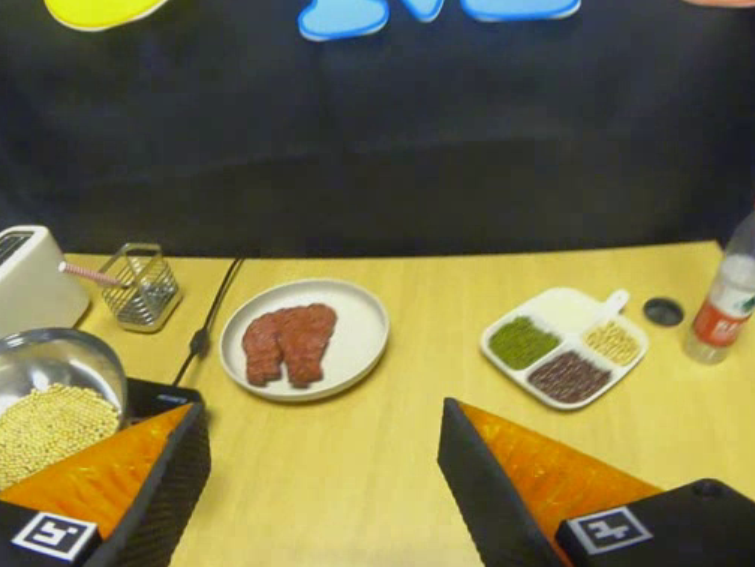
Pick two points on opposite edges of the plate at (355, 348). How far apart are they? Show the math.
Physical size ≈ 19.9 cm
Edge pixels: (219, 340), (387, 340)
Apparent size = 387 - 219 = 168 px
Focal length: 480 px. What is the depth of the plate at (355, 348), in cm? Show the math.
Distance from the camera = focal length · physical size / apparent size = 480 · 19.9 / 168 = 56.9 cm
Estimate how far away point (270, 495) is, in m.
0.364
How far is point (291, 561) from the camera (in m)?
0.294
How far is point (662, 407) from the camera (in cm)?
35.1
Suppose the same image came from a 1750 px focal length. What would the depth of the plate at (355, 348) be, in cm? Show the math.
Distance from the camera = focal length · physical size / apparent size = 1750 · 19.9 / 168 = 207.3 cm
